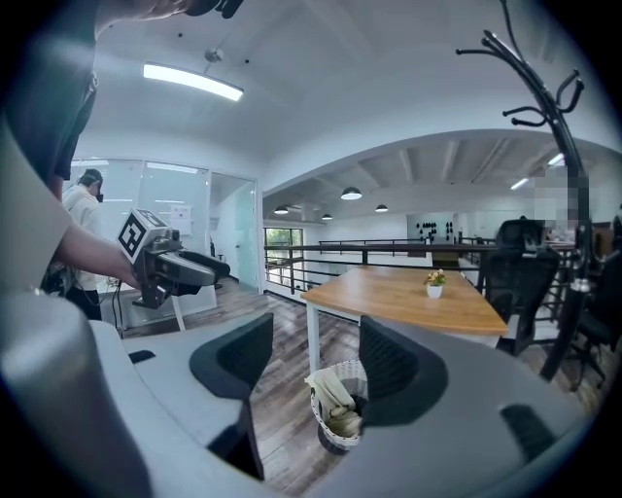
From where this photo was taken, how far away is the spot at pixel [270, 119]? Use cm.

222 cm.

How much extra depth does the spot at pixel [227, 128] have over the spot at pixel [433, 304]? Use cm.

150 cm farther.

Need to know if the spot at pixel [236, 208] is further from the camera than the spot at pixel [237, 131]. Return a boolean.

true

Please give distance of the spot at pixel [270, 119] from the spot at pixel [191, 213]. Use cm.

That's roughly 223 cm.

What's the range from the camera to the spot at pixel [191, 213]? Use cm.

The depth is 189 cm.

What depth does the camera see the spot at pixel [202, 208] at? Use cm.

Roughly 202 cm from the viewpoint.

